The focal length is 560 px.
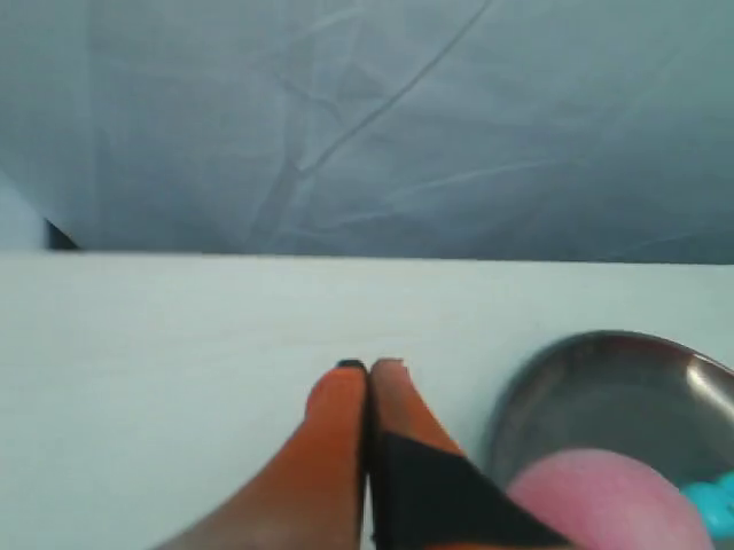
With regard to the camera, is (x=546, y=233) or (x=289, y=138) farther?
(x=546, y=233)

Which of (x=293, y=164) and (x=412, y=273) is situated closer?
(x=412, y=273)

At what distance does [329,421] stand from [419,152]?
0.38 metres

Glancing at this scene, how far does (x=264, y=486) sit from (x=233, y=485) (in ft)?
0.54

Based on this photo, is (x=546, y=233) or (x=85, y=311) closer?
(x=85, y=311)

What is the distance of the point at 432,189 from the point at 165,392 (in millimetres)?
317

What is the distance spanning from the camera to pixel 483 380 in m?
0.29

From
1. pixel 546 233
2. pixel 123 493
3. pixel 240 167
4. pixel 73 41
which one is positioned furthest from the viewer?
pixel 546 233

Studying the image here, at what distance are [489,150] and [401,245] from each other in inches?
5.51

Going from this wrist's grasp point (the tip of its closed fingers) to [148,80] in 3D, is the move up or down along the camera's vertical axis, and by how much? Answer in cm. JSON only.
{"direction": "up", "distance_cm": 13.3}

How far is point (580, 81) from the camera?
0.42m

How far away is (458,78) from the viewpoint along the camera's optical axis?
393 millimetres

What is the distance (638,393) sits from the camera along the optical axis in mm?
335

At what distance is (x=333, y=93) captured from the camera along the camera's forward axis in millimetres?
382

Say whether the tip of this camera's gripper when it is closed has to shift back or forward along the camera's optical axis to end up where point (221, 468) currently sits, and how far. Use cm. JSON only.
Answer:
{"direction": "forward", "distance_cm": 10.2}

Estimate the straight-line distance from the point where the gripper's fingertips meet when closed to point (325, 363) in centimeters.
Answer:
14.7

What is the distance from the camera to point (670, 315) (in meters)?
0.38

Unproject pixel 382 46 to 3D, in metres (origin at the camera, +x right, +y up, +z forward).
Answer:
(0.011, 0.129, 0.360)

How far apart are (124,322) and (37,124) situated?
0.18m

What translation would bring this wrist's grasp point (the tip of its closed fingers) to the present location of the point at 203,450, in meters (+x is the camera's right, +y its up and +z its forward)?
(-0.065, -0.047, 0.103)

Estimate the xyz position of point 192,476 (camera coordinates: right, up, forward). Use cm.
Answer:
(-6.6, -8.6, 21.6)

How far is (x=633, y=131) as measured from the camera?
48.0 cm

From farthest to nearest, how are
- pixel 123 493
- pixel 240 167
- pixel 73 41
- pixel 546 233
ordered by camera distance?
pixel 546 233 > pixel 240 167 > pixel 73 41 > pixel 123 493

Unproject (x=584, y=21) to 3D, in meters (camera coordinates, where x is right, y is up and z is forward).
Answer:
(0.145, 0.151, 0.377)

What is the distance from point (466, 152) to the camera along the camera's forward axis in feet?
1.51

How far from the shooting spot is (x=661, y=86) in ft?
1.45

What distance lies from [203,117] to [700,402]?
0.36m
